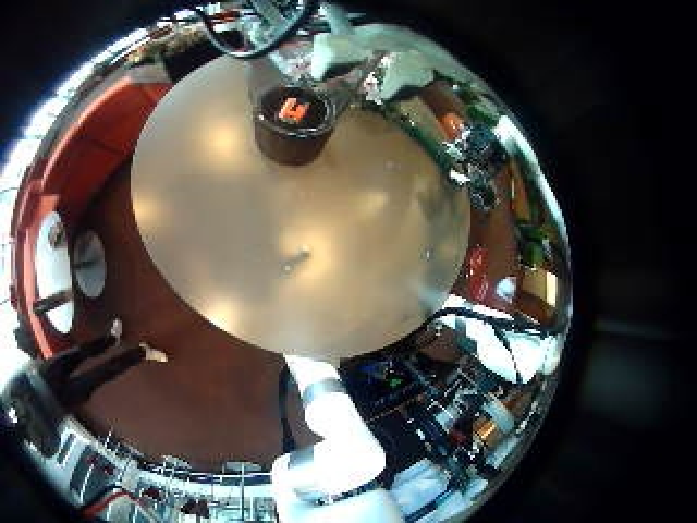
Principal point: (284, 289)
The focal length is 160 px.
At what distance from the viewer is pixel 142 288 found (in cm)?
93.5

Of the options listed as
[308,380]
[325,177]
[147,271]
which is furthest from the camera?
[147,271]

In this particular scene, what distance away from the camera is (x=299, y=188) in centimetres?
24.5

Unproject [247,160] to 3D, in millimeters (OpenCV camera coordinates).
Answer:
(-59, -219, 224)

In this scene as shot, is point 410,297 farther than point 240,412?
No

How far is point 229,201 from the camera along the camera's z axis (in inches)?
9.45

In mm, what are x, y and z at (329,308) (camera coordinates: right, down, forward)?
(91, 34, 303)

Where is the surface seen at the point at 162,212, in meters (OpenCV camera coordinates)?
(-0.211, -0.138, 0.229)

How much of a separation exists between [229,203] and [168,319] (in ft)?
3.628

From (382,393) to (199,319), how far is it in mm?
1084

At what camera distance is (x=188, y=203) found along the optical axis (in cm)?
23.2

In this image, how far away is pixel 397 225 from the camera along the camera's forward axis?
274mm

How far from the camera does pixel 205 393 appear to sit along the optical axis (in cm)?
117.6

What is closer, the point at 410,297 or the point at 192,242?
the point at 192,242

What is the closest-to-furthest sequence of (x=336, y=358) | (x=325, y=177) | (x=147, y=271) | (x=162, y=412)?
(x=325, y=177)
(x=336, y=358)
(x=147, y=271)
(x=162, y=412)

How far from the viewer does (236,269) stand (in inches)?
10.57

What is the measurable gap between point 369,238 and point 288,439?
470 millimetres

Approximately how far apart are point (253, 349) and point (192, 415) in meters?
1.076

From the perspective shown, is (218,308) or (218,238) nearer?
(218,238)

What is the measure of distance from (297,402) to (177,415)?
1321 millimetres

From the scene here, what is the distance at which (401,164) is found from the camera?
0.240m

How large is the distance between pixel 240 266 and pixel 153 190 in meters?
0.223

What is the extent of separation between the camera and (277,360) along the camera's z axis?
1158 millimetres
